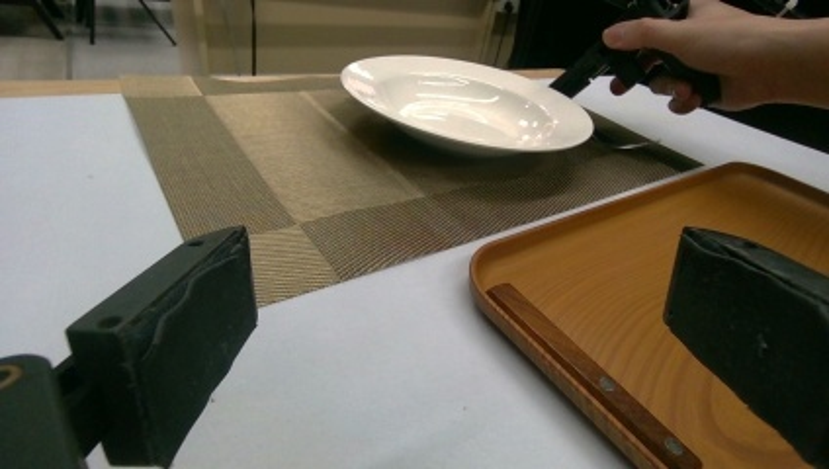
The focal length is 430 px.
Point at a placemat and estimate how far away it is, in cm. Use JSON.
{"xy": [278, 161], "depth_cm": 28.8}
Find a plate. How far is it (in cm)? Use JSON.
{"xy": [485, 112], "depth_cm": 41.1}
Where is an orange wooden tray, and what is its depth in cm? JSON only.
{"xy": [571, 278], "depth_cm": 22.9}
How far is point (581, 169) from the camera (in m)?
0.364
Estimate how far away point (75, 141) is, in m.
0.267
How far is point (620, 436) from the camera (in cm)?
14.4
